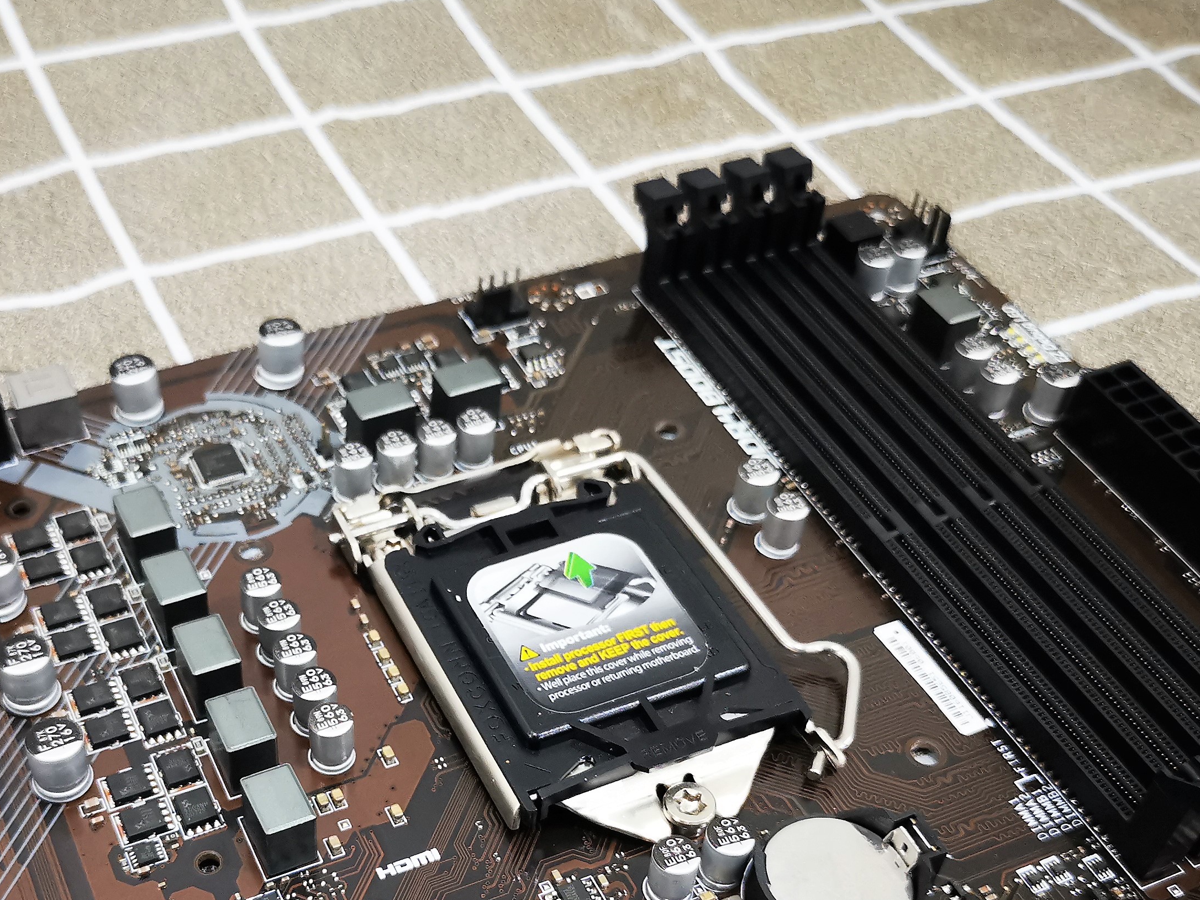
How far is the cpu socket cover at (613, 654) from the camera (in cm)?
22.9
